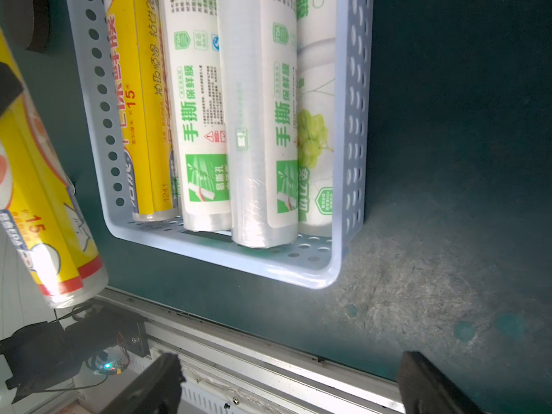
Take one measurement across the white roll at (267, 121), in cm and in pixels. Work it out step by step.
Real span ≈ 4.4 cm
Endpoints: (225, 122), (296, 121)
Span in pixels = sqrt((296 - 225)^2 + (122 - 121)^2) = 71 px
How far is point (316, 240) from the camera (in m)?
0.192
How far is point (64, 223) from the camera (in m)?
0.176
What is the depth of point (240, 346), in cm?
32.4
